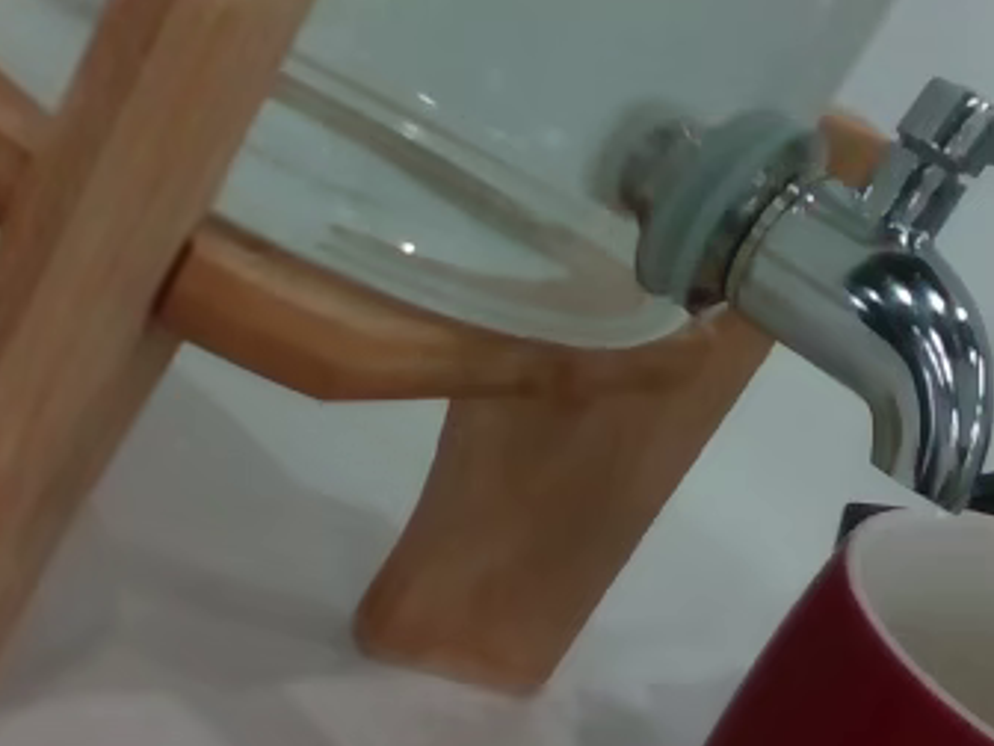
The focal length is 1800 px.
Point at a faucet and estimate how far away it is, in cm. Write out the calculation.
Location: (835, 264)
Opposite edges: (623, 136), (965, 291)
Size in pixels = sqrt((965 - 623)^2 + (291 - 136)^2) = 375 px
Real size ≈ 5.1 cm
Depth = focal length * real size / size in pixels = 1800 * 5.1 / 375 = 24.5 cm
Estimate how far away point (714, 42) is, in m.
0.252
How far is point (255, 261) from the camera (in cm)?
23.0
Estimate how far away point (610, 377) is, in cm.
27.9
